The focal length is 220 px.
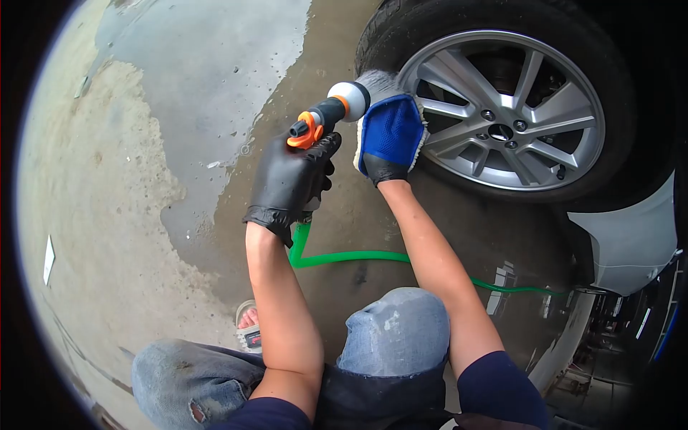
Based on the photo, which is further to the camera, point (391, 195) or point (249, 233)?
point (391, 195)

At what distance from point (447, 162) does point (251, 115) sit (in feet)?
1.789

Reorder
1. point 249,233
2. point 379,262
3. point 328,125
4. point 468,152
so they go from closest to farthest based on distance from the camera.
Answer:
1. point 249,233
2. point 328,125
3. point 468,152
4. point 379,262

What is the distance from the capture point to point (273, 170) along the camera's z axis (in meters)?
0.200

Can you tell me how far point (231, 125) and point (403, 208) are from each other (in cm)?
47.1

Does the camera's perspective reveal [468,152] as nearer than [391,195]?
No

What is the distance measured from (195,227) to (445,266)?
0.569 meters

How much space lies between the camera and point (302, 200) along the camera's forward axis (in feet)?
0.712

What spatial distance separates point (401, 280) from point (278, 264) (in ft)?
1.597

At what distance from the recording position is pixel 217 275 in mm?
461

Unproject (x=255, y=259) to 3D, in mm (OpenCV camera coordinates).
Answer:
(-102, 62, 204)

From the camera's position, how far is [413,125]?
415 mm

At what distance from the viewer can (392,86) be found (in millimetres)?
369

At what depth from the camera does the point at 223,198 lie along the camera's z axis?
479mm

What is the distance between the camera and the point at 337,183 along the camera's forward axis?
582 millimetres

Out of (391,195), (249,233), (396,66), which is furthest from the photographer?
(391,195)

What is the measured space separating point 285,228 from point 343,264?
38.8 cm

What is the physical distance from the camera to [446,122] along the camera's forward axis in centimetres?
55.3

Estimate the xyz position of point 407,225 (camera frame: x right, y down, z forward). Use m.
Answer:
(0.099, 0.049, 0.403)

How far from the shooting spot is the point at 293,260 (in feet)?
1.141

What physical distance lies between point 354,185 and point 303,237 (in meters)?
0.305

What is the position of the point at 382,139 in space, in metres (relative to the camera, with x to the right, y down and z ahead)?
(0.056, -0.119, 0.427)

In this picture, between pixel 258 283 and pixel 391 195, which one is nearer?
pixel 258 283
